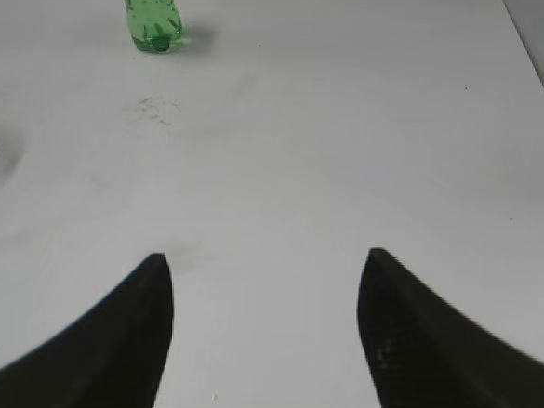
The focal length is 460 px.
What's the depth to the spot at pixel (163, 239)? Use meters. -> 0.383 m
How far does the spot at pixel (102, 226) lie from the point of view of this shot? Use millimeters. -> 390 mm
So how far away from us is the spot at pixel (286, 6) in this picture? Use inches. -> 23.3 in
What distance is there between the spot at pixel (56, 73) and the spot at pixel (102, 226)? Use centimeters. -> 22.5 cm
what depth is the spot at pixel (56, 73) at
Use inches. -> 20.1 in
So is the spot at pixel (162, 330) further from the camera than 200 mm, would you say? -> no
